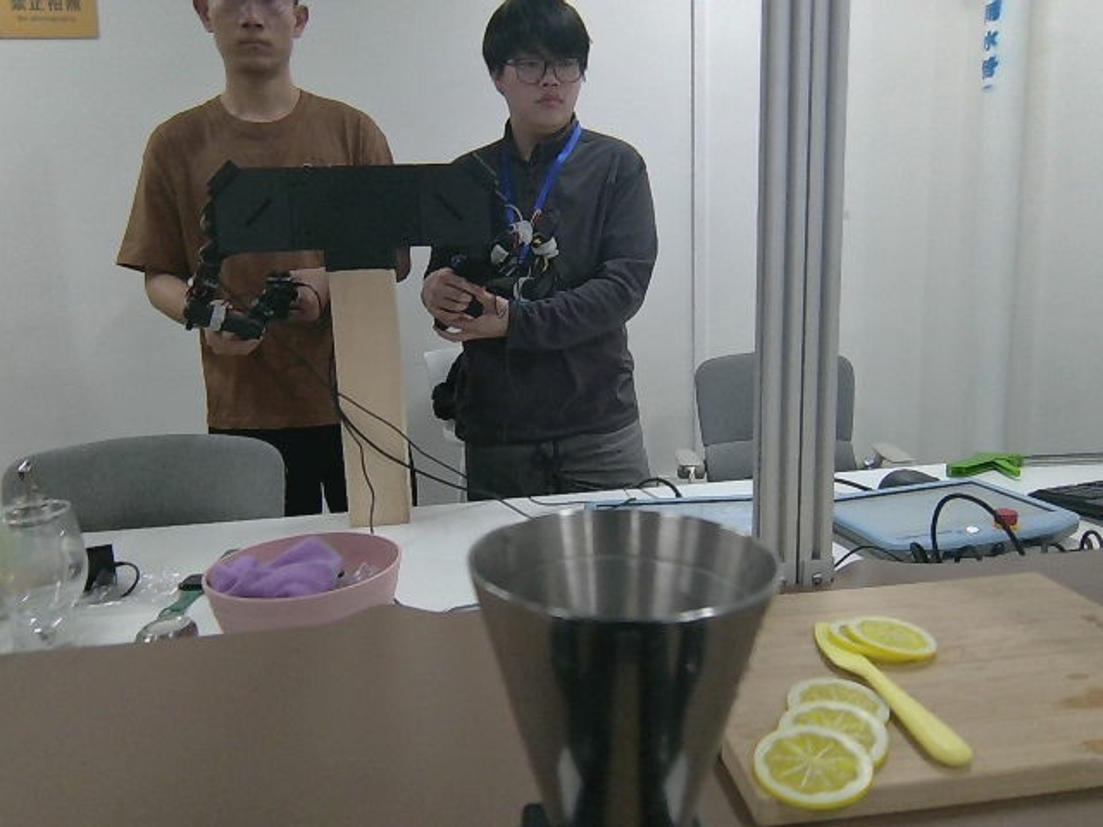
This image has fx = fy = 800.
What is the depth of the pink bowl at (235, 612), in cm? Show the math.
Real size ≈ 18.3 cm
Opposite edges: (206, 591), (396, 570)
Apparent size = √((396 - 206)² + (591 - 570)²) = 191 px
Distance from the camera = focal length · real size / apparent size = 800 · 18.3 / 191 = 76.6 cm
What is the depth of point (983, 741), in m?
0.454
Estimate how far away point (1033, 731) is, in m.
0.462
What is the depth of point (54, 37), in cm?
218.4
